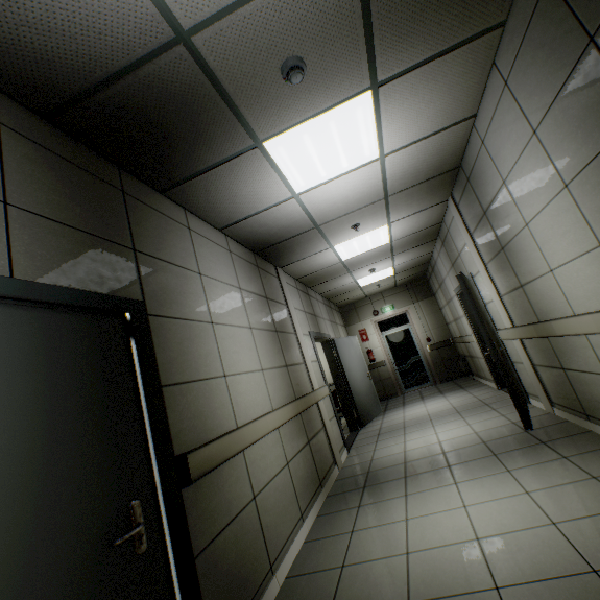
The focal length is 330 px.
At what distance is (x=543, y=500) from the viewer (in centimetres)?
254

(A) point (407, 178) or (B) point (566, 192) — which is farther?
(A) point (407, 178)

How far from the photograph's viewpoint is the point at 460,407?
6337 mm

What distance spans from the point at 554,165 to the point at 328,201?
2254 mm

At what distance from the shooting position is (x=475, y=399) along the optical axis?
6.62 metres

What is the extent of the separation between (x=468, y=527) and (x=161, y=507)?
219cm

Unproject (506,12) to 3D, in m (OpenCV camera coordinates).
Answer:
(1.42, -1.98, 2.19)

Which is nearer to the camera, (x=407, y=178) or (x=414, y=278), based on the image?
(x=407, y=178)

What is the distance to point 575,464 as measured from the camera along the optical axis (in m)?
2.88

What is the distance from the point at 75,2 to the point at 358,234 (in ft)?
14.3

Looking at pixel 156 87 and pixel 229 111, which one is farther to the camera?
pixel 229 111

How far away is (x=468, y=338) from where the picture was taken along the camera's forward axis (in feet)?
25.2

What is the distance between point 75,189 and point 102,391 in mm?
1249

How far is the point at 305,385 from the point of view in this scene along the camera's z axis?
4.93 metres

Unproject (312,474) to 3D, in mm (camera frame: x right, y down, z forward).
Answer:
(152, 2045, 4016)

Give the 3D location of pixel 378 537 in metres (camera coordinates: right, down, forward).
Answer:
(0.65, 1.95, 2.81)

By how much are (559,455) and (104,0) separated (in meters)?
4.69

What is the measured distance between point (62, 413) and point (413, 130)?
347 cm

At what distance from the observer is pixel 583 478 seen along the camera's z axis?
2636mm

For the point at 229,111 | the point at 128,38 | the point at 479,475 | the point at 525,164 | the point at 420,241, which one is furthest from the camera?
the point at 420,241

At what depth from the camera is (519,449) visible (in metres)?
3.59

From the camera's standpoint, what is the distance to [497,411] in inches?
207

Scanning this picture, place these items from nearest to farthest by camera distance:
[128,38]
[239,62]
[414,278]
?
[128,38]
[239,62]
[414,278]
